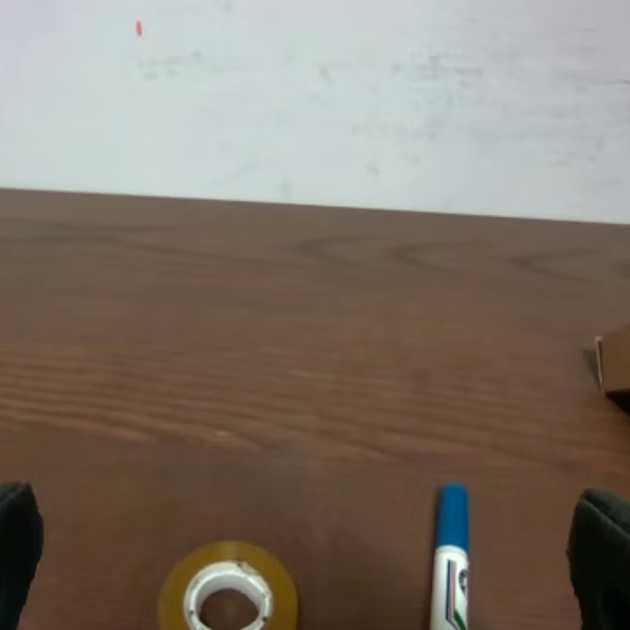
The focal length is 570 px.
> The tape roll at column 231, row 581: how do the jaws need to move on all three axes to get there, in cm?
Left by 2.8 cm, down by 13.3 cm, forward by 9.3 cm.
